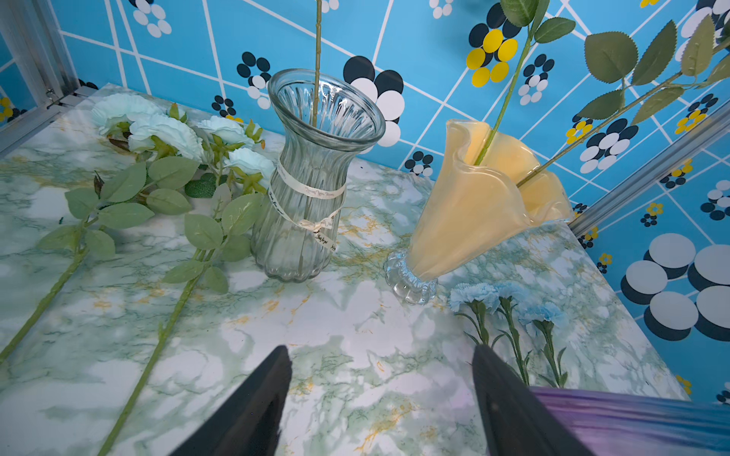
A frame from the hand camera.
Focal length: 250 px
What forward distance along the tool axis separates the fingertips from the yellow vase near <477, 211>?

That'd be 16.1 cm.

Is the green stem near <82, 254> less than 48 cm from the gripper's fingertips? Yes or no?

yes

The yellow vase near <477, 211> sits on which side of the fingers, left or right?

The yellow vase near <477, 211>? right.

